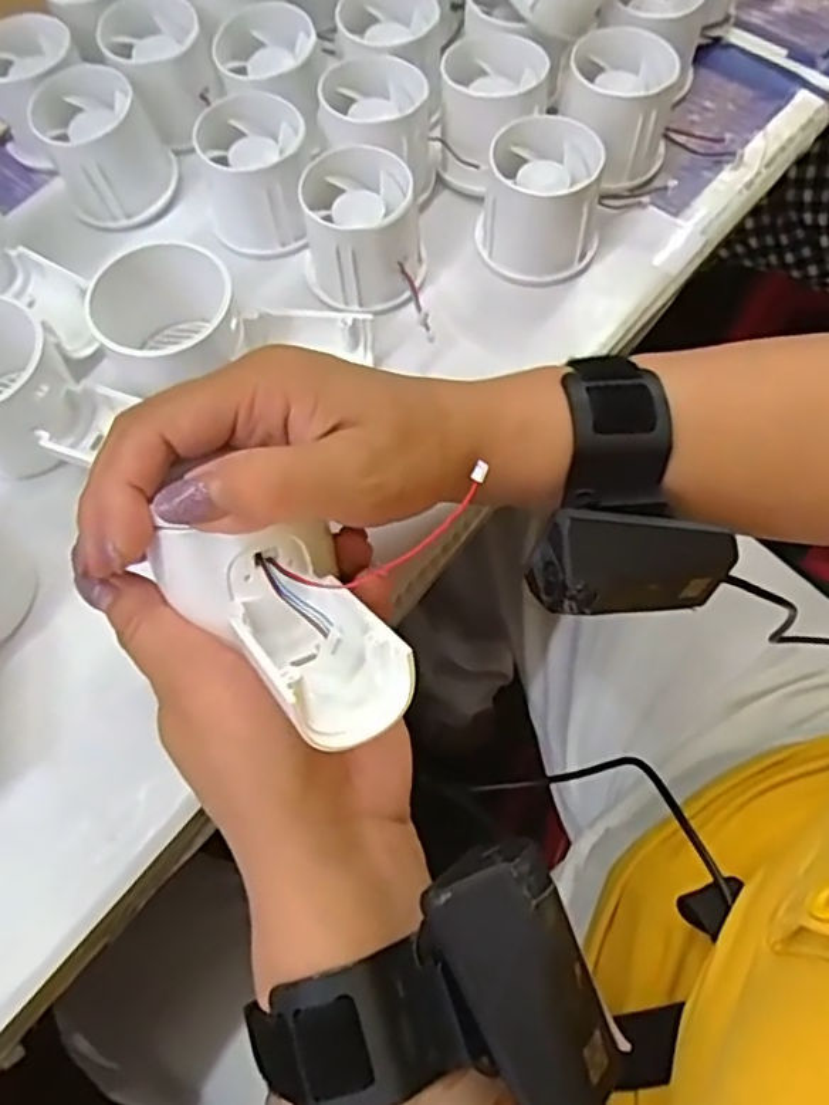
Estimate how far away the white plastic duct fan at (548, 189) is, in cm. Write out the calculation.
Endpoints: (540, 114), (540, 285)
True span ≈ 8.0 cm
Apparent span = 285 - 114 = 171 px
Focal length ≈ 810 px
Distance from the camera = focal length * true span / apparent span = 810 * 8.0 / 171 = 37.9 cm
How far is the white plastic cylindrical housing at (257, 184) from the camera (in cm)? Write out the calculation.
Endpoints: (251, 91), (251, 256)
True span ≈ 8.0 cm
Apparent span = 256 - 91 = 165 px
Distance from the camera = focal length * true span / apparent span = 810 * 8.0 / 165 = 39.3 cm
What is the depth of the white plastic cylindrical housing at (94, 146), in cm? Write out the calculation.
Endpoints: (64, 68), (146, 222)
True span ≈ 8.7 cm
Apparent span = sqrt((146 - 64)^2 + (222 - 68)^2) = 174 px
Distance from the camera = focal length * true span / apparent span = 810 * 8.7 / 174 = 40.5 cm
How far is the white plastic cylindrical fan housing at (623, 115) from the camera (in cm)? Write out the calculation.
Endpoints: (618, 26), (618, 192)
True span ≈ 8.3 cm
Apparent span = 192 - 26 = 166 px
Distance from the camera = focal length * true span / apparent span = 810 * 8.3 / 166 = 40.5 cm
